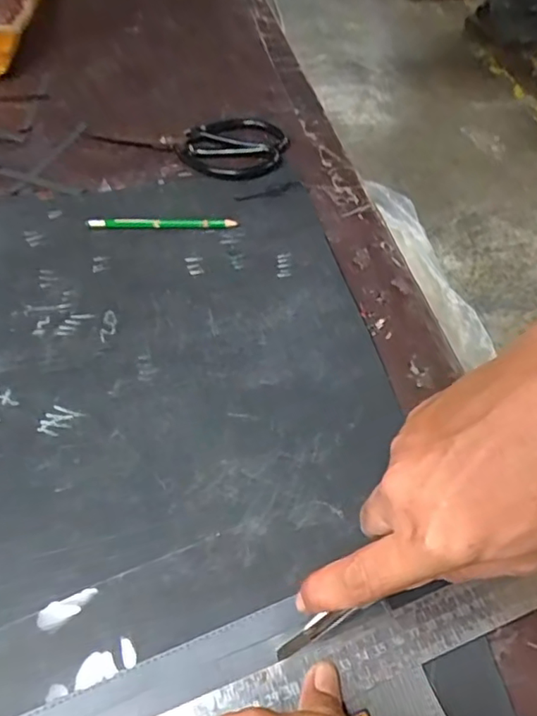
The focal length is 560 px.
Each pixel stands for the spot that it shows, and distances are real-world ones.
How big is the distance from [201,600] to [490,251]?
5.349 ft

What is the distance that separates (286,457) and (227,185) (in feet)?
1.028

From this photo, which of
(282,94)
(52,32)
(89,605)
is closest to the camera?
(89,605)

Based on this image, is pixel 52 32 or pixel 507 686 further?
pixel 52 32

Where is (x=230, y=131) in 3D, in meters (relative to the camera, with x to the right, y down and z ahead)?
(-0.043, -0.254, 0.629)

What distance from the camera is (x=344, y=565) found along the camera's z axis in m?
0.257

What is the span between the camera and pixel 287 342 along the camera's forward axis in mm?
419

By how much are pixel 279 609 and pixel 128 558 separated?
91 mm

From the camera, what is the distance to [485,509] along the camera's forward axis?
0.720ft

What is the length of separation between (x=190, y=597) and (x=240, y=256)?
0.926ft

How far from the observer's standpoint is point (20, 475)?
362 millimetres

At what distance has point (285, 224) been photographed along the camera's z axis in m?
0.519

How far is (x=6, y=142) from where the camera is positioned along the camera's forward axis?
649mm

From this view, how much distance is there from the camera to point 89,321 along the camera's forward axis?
17.55 inches

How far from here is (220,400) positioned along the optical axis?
1.291ft

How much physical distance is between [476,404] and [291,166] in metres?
0.412

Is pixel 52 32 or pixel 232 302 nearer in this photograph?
pixel 232 302

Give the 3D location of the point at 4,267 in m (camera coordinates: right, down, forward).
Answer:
(-0.237, -0.081, 0.503)

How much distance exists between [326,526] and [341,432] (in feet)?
0.224

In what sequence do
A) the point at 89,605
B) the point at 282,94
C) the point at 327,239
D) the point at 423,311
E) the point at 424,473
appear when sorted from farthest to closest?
the point at 282,94 → the point at 327,239 → the point at 423,311 → the point at 89,605 → the point at 424,473

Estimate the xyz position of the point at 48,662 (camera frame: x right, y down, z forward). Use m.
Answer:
(-0.114, 0.157, 0.291)

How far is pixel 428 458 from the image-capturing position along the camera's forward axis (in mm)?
239

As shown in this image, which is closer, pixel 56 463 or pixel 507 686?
pixel 507 686
